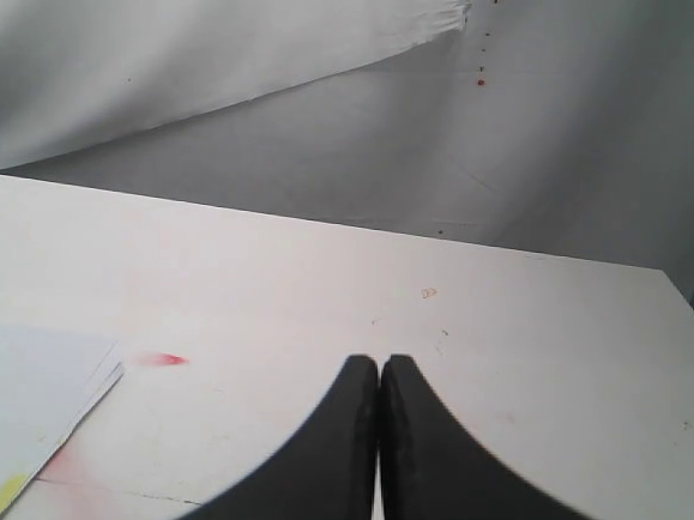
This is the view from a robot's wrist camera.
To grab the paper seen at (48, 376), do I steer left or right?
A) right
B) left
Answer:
B) left
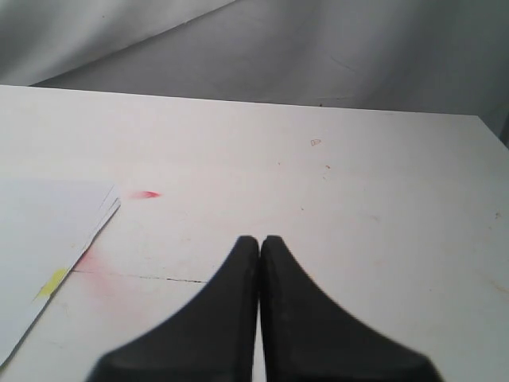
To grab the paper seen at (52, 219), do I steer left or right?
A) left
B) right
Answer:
A) left
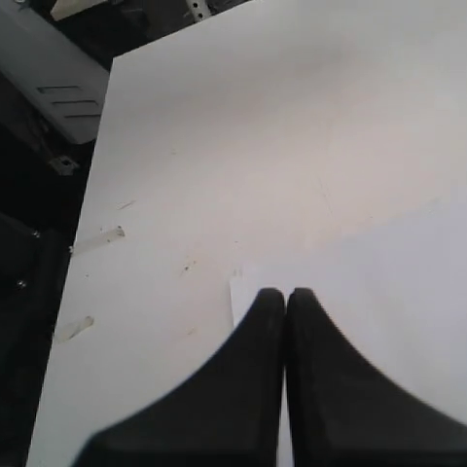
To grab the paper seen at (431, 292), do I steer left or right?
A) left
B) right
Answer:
B) right
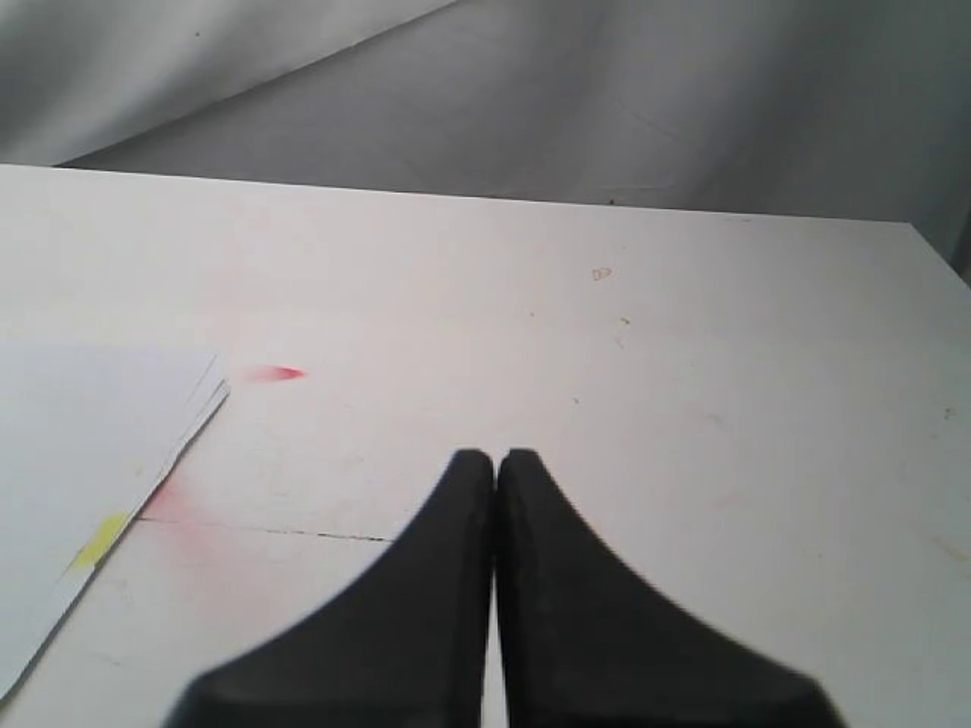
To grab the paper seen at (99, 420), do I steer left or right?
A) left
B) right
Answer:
A) left
